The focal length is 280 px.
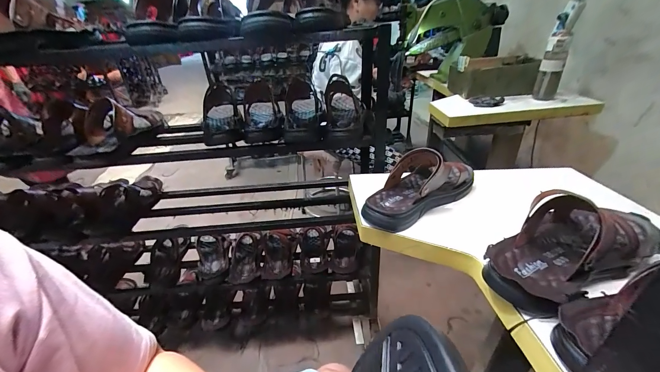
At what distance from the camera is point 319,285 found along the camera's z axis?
1.110 m

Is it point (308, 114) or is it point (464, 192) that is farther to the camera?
point (308, 114)

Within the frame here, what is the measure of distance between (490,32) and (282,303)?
1.552 meters

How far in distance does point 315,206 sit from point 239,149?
1.007ft

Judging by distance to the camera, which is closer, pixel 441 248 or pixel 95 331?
pixel 95 331

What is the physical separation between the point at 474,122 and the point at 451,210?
600 millimetres

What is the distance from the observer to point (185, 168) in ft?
6.778

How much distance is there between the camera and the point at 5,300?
0.547 ft

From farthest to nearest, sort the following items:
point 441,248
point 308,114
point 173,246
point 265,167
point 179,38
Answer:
point 265,167, point 173,246, point 308,114, point 179,38, point 441,248

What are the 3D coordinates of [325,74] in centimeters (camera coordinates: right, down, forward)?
(-2.1, -51.4, 128.9)

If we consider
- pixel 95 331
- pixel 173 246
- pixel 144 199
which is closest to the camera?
pixel 95 331

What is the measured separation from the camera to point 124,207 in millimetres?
833

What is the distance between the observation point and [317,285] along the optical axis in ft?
3.638

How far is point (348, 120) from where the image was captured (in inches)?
26.99

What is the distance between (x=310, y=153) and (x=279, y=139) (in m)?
0.824

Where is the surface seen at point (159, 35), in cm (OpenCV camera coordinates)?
(-30.7, -27.2, 50.4)

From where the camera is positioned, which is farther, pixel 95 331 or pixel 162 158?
pixel 162 158

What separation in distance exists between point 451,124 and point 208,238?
0.967 m

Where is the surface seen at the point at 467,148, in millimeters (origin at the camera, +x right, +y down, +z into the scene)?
(1004, -270, 2035)

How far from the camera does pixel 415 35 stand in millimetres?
1473

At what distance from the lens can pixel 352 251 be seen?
3.049 feet

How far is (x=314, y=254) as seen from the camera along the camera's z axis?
0.924 meters

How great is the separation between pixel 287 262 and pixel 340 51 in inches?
35.65
